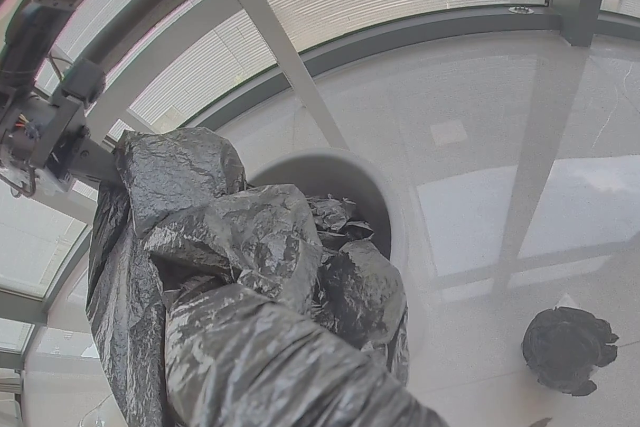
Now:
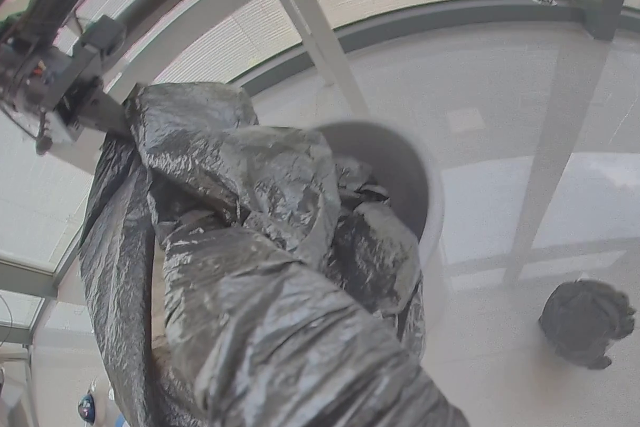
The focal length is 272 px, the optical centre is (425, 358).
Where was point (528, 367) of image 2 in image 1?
[520, 379]
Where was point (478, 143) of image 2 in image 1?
[460, 155]
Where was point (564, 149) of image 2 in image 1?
[546, 156]
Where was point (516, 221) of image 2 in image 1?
[502, 232]
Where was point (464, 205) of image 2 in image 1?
[449, 219]
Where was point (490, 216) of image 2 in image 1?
[475, 229]
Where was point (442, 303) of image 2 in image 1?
[431, 318]
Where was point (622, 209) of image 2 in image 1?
[607, 214]
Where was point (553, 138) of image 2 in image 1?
[535, 146]
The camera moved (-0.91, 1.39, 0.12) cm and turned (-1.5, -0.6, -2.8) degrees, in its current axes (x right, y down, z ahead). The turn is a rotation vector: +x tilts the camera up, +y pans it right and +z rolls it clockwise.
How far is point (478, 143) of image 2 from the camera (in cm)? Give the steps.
In image 1: (460, 155)
Lens distortion: too large to triangulate
Depth ~ 41.9 cm
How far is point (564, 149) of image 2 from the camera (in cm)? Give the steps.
In image 1: (546, 156)
Lens distortion: too large to triangulate
Depth ~ 39.1 cm
